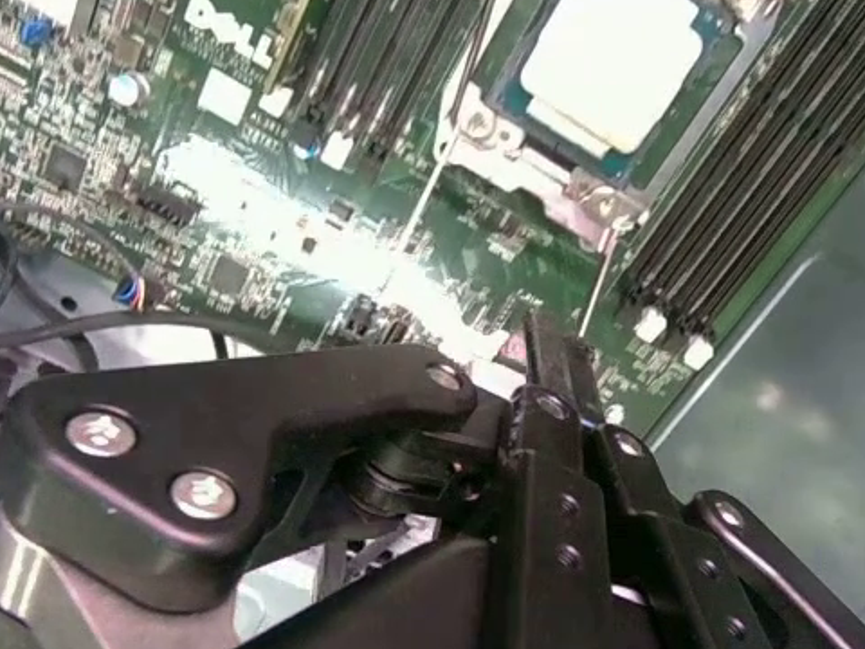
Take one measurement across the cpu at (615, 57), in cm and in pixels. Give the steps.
True span ~ 4.3 cm
Opposite edges: (551, 19), (674, 93)
Span in pixels = sqrt((674 - 551)**2 + (93 - 19)**2) = 144 px
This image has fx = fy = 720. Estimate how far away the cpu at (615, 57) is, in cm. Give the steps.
Depth = focal length * true span / span in pixels = 720 * 4.3 / 144 = 21.5 cm
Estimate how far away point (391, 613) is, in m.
0.071
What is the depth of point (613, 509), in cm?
11.2
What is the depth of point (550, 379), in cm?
14.2
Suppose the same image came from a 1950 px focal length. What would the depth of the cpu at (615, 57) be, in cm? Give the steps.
Depth = focal length * true span / span in pixels = 1950 * 4.3 / 144 = 58.2 cm
